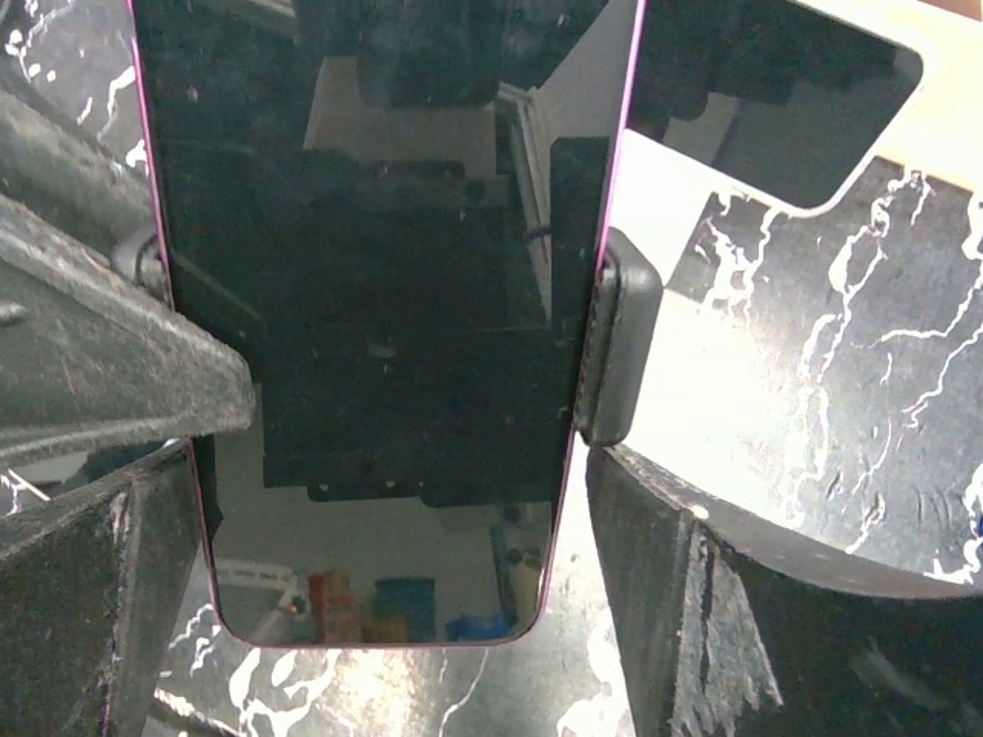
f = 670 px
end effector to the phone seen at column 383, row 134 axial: 0.6 cm
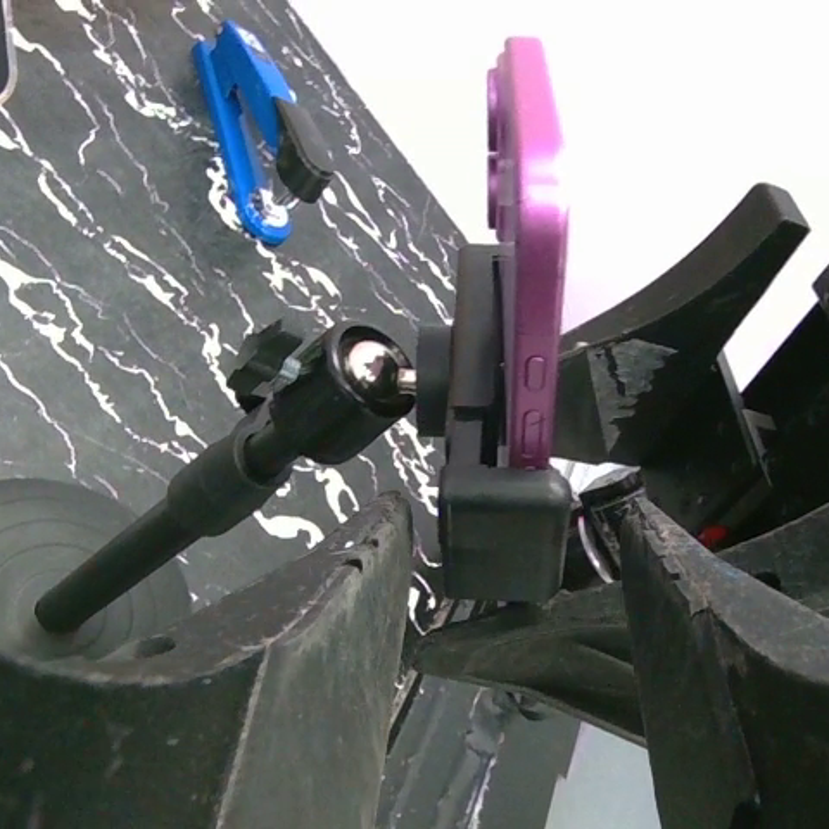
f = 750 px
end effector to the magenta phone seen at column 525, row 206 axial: 0.7 cm
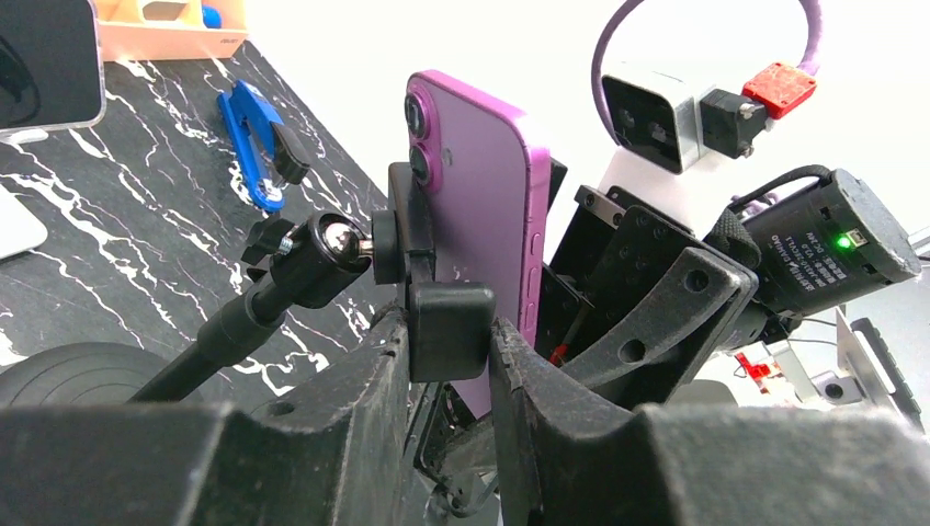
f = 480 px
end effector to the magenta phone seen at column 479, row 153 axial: 3.0 cm
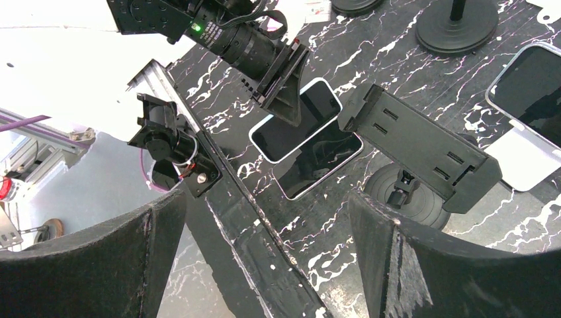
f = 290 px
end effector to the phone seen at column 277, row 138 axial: 27.0 cm
